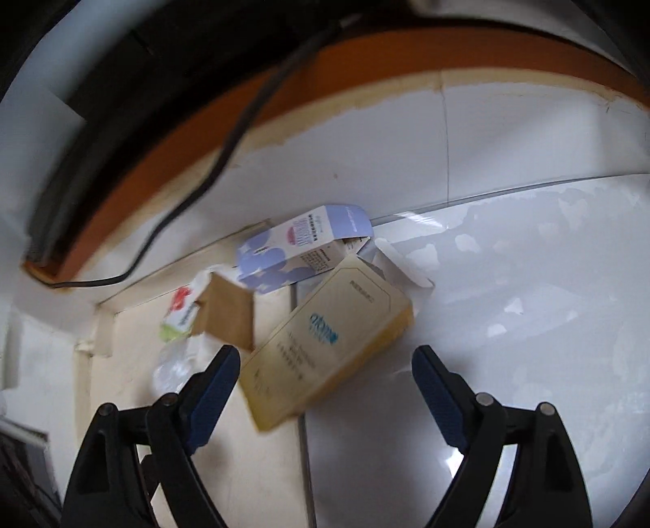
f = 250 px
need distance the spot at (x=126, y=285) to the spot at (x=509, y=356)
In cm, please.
41.3 centimetres
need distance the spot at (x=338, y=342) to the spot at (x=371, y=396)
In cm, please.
5.6 centimetres
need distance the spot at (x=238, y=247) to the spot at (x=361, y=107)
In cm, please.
14.3 centimetres
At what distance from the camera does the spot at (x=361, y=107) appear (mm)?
112 millimetres
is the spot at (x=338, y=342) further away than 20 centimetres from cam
no
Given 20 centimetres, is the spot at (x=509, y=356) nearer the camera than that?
yes
